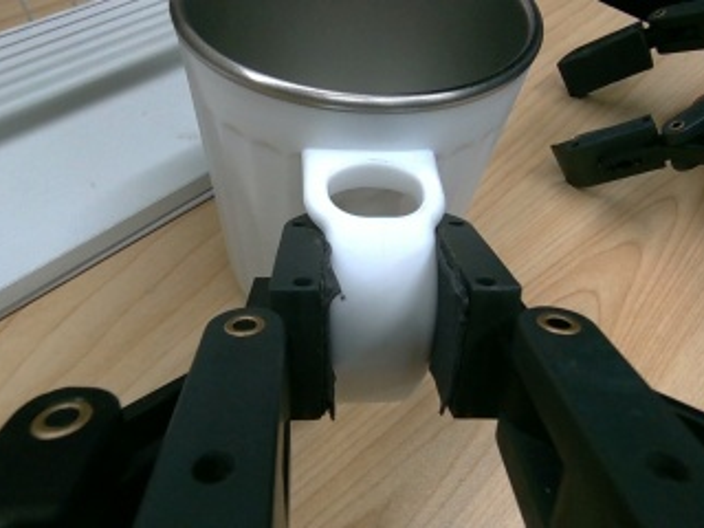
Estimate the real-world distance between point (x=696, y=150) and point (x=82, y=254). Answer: Approx. 9.1 in
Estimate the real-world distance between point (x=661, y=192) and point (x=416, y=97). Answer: Approx. 7.5 in
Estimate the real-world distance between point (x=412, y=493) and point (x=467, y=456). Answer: Approx. 0.9 in
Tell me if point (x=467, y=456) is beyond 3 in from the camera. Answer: Yes
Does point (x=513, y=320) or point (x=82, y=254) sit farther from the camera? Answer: Point (x=82, y=254)
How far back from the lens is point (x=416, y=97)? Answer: Approx. 3.7 in
